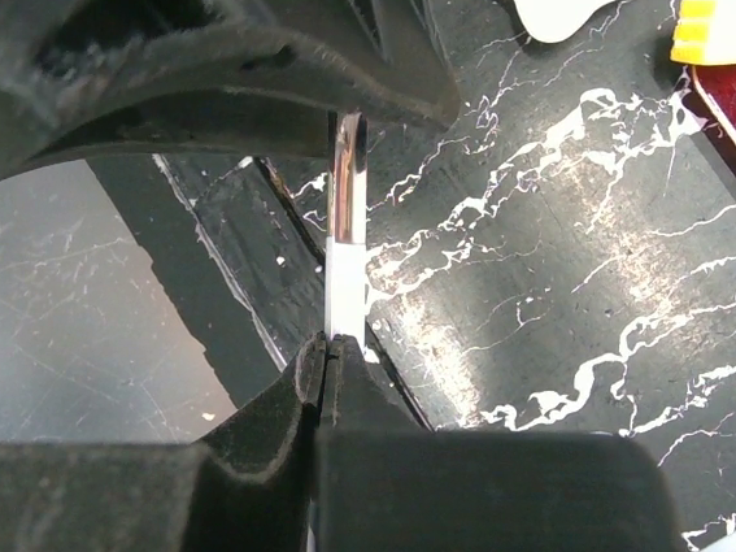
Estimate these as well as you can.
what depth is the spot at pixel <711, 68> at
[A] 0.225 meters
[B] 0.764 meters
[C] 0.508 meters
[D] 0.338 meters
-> [D] 0.338 meters
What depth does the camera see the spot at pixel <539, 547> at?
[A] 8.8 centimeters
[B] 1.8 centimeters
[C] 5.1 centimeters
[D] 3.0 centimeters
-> [D] 3.0 centimeters
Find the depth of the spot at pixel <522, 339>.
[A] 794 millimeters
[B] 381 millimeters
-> [B] 381 millimeters
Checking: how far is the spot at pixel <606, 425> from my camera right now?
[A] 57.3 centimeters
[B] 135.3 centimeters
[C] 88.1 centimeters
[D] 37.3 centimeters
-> [D] 37.3 centimeters
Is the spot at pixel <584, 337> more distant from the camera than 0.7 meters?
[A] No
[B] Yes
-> [A] No
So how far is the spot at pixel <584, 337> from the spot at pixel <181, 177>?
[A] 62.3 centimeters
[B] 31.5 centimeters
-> [B] 31.5 centimeters
